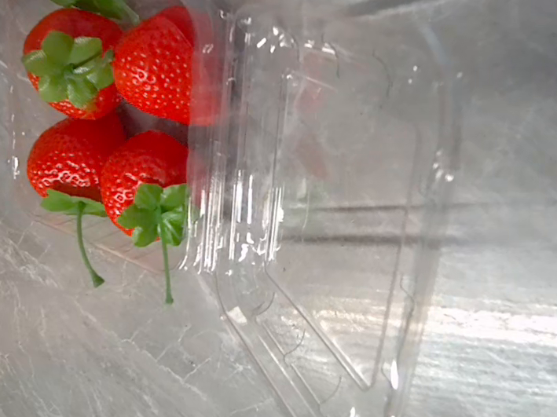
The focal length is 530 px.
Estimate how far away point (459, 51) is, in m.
0.165
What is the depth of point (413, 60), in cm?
17.2
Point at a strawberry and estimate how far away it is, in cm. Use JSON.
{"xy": [144, 192], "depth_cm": 19.3}
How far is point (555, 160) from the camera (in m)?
0.159
